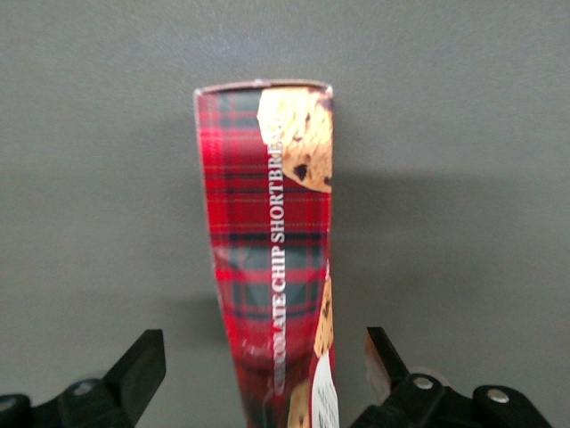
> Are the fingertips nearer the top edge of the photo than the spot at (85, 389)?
Yes
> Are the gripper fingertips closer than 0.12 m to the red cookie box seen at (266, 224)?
Yes
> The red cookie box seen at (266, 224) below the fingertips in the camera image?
No
